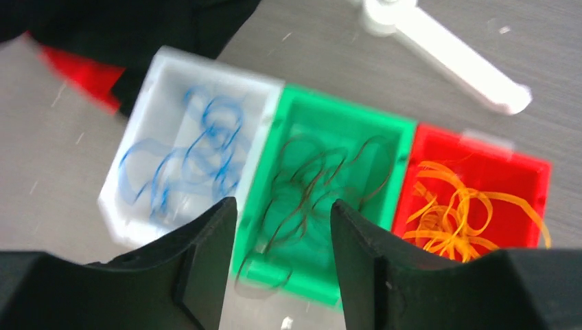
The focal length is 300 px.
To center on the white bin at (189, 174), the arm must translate left.
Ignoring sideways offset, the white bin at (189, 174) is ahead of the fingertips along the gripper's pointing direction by 12.2 cm.
